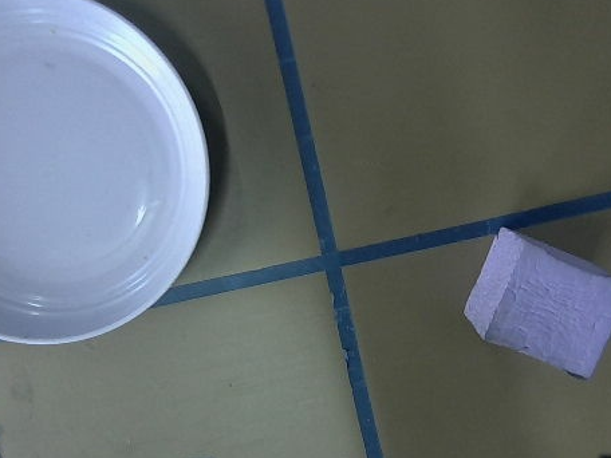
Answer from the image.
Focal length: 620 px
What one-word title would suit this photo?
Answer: Tabletop
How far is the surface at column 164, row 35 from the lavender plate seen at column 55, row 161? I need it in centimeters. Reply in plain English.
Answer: ~9.7 cm
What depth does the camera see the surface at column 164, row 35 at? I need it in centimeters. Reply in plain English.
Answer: About 36.4 cm.
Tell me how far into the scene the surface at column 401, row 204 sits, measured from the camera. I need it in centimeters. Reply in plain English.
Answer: It's roughly 36.7 cm from the lens.
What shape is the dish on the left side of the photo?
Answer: The dish is round.
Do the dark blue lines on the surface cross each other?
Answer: Yes, the dark blue lines cross near the middle of the photo.
